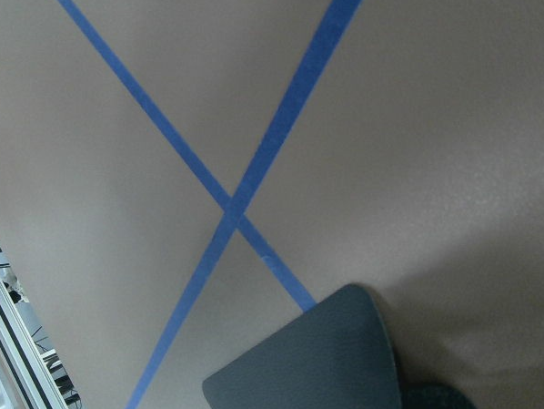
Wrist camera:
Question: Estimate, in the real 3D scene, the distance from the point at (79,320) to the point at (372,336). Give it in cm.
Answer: 34.3cm

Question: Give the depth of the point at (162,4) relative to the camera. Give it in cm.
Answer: 20.2cm

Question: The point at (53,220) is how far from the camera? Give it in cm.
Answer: 38.9cm

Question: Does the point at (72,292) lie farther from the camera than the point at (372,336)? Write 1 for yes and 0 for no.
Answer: 1

